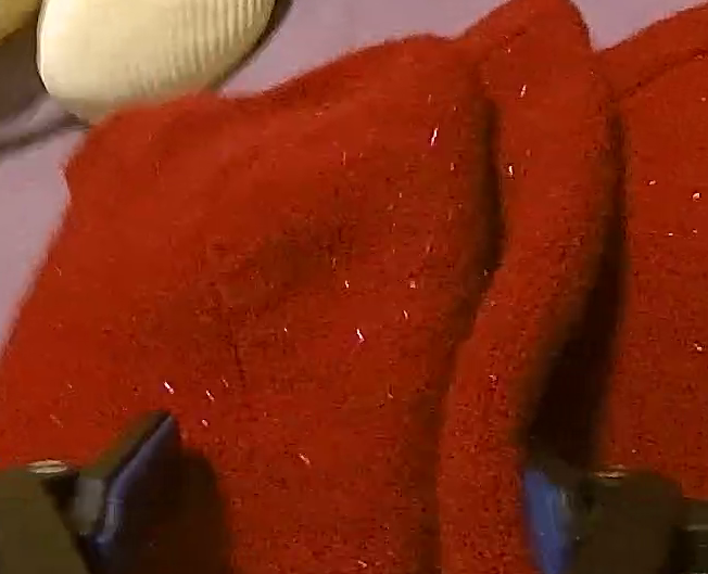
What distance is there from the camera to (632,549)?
79 millimetres

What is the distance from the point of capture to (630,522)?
0.085 m

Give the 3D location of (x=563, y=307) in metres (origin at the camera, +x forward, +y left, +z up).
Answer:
(0.140, -0.037, -0.004)

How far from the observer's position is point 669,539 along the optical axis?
0.082m

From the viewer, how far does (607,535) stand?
0.083 meters

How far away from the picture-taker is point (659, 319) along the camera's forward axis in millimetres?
150

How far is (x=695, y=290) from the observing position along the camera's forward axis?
0.148m

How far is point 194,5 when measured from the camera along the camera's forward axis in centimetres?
44.9

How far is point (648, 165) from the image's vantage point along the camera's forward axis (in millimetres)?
175

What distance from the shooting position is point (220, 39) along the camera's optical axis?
452 millimetres
